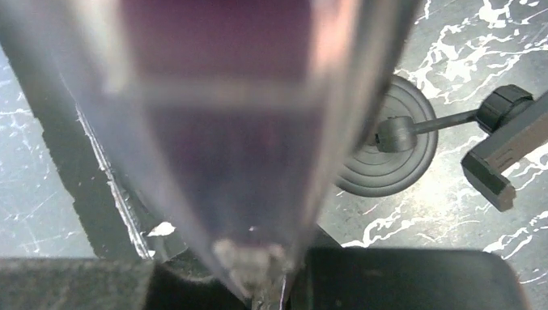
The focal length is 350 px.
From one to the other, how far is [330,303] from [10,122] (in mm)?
463

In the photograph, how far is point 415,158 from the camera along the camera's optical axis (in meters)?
0.312

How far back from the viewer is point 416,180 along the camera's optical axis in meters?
0.313

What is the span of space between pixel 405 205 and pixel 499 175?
173mm

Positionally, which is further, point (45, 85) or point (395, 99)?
point (45, 85)

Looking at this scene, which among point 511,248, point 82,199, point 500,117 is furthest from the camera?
point 82,199

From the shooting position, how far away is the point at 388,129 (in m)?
0.172

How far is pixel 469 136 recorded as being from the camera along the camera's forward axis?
0.303 meters

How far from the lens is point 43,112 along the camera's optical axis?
38.1 centimetres

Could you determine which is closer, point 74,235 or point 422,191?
point 422,191

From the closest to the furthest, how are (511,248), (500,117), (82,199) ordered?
(500,117)
(511,248)
(82,199)

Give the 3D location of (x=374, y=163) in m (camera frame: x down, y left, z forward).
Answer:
(0.008, -0.093, 0.319)

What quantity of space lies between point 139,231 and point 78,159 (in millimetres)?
99

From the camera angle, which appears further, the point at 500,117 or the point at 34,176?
the point at 34,176

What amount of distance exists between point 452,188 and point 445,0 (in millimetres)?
167

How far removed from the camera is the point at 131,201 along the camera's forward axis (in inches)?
14.48

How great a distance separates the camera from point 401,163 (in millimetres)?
315

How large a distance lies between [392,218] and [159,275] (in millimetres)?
314

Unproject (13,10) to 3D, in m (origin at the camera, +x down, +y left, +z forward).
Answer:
(-0.152, 0.274, 0.382)

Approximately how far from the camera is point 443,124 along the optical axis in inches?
7.21

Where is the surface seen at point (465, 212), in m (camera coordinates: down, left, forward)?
(0.052, -0.173, 0.307)

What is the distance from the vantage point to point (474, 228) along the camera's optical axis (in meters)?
0.306

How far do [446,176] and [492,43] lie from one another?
122 mm
